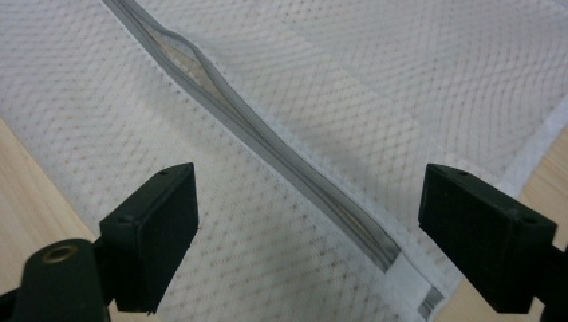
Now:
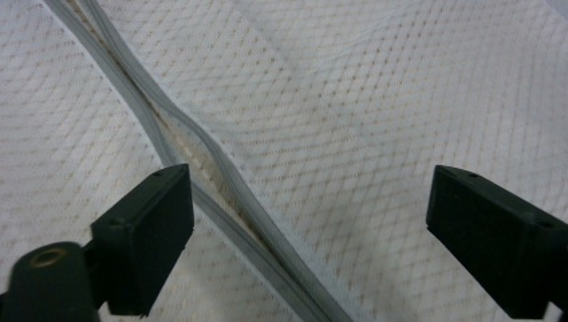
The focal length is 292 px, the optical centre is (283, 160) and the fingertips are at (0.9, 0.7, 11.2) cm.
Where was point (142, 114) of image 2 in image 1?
[142, 38]
